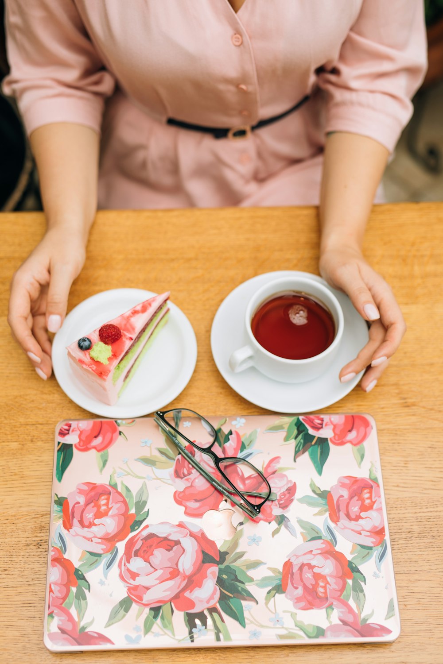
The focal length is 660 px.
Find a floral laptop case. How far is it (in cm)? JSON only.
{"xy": [212, 547], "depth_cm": 57.4}
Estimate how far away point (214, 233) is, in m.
0.724
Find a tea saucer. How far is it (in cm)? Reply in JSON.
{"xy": [273, 388], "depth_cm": 63.9}
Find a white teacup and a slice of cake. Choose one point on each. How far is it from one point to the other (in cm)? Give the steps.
White teacup: at (282, 363), depth ≈ 60.5 cm
Slice of cake: at (118, 349), depth ≈ 62.6 cm
Difference in the image plane ≈ 15.5 cm
Depth difference = 62.6 - 60.5 = 2.1 cm
Distance = sqrt(difference in the image plane^2 + depth difference^2) = sqrt(15.5^2 + 2.1^2) = 15.6 cm
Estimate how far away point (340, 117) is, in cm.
75.0
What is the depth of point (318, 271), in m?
0.707
